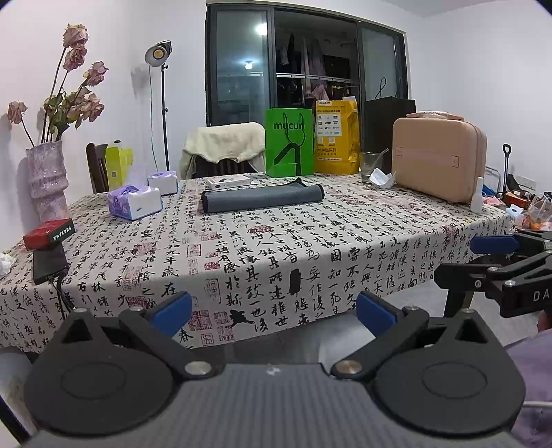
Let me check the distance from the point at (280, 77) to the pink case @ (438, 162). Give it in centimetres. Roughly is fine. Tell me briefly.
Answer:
Best guess: 292 centimeters.
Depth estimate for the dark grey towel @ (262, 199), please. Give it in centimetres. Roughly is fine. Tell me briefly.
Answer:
Around 59 centimeters.
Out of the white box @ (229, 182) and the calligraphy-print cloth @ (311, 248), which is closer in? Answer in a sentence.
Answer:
The calligraphy-print cloth is closer.
